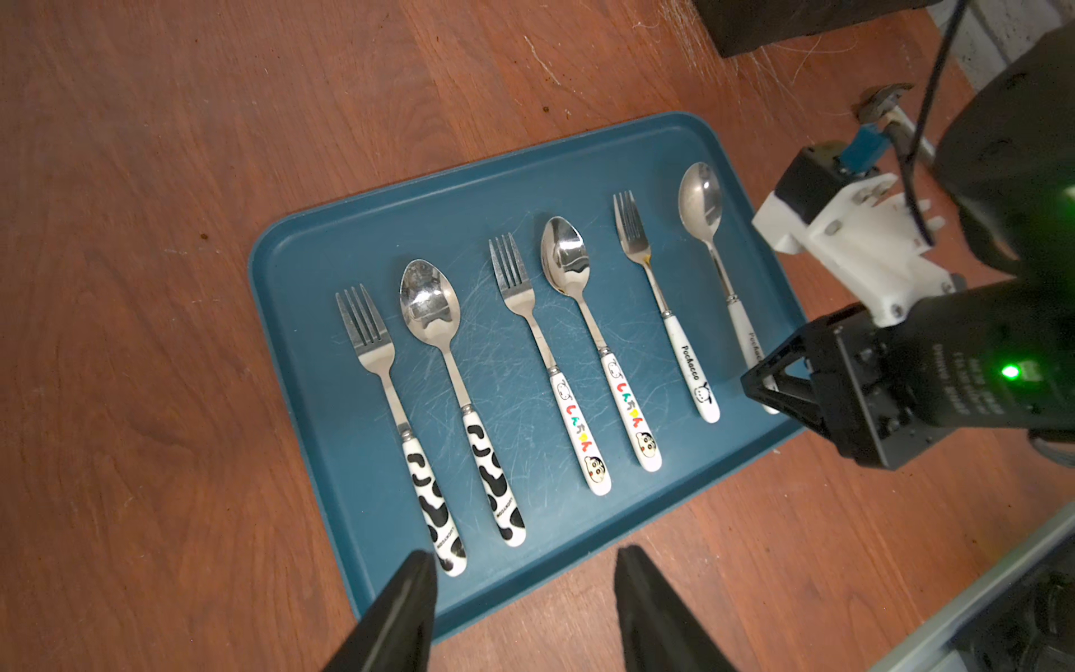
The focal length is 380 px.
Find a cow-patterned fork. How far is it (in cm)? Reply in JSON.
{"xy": [364, 323], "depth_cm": 25.0}
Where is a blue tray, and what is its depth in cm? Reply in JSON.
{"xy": [353, 241], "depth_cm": 26.1}
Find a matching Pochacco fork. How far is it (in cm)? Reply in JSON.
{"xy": [629, 220], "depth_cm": 29.8}
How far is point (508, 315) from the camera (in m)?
0.269
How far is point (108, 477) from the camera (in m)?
0.214
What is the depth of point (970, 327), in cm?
15.5
